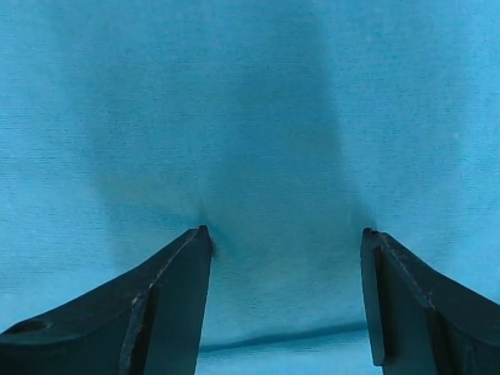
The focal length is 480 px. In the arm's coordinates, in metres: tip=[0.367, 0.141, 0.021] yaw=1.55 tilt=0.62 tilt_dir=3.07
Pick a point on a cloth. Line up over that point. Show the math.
Cloth: pixel (283, 70)
Where the gripper would land: (287, 236)
Error right in the picture ≈ -0.001 m
Error up in the picture ≈ 0.052 m
Picture right, in the arm's axes = (cos(yaw), sin(yaw)) = (cos(1.55), sin(1.55)) = (0.021, 1.000)
Picture up, in the arm's axes = (-sin(yaw), cos(yaw)) = (-1.000, 0.021)
Move = error right × picture right + error up × picture up = -0.001 × (0.021, 1.000) + 0.052 × (-1.000, 0.021) = (-0.052, 0.000) m
Goal = tip + move = (0.367, 0.141) + (-0.052, 0.000) = (0.315, 0.141) m
Length of the move = √((-0.052)² + 0.000²) = 0.052 m
Lined up before moving (within 0.02 m)? 0.052 ≥ 0.02, so no
